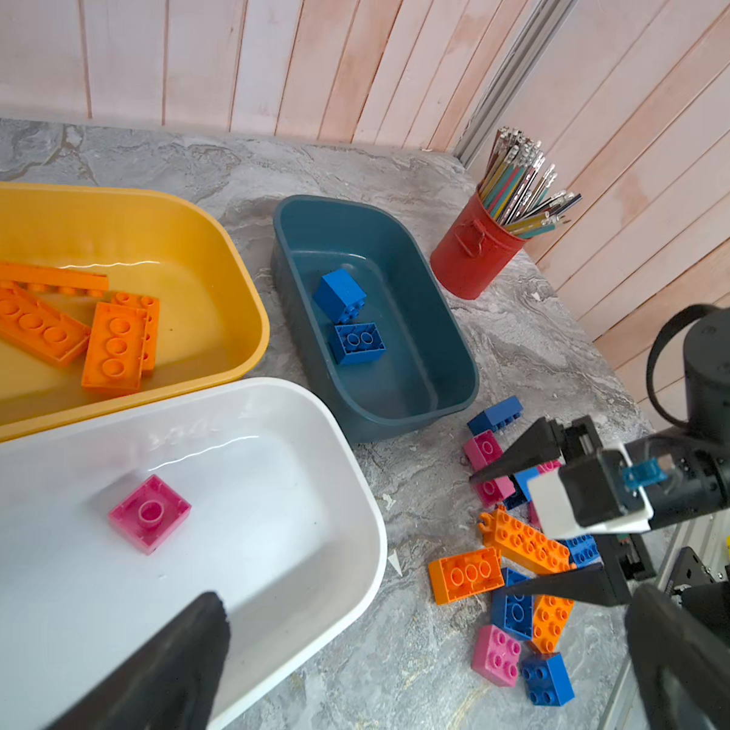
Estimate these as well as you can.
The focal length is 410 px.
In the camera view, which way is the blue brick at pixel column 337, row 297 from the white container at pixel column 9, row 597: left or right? right
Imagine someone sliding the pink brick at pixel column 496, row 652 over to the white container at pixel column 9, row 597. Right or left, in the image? left
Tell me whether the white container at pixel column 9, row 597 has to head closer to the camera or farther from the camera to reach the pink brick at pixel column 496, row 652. farther
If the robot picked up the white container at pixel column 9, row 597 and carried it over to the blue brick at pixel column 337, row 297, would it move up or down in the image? up
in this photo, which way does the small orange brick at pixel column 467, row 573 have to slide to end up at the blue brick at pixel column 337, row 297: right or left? left
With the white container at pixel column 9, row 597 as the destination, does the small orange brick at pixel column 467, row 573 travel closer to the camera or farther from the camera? closer
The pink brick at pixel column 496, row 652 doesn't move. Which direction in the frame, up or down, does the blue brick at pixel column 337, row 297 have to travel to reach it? down
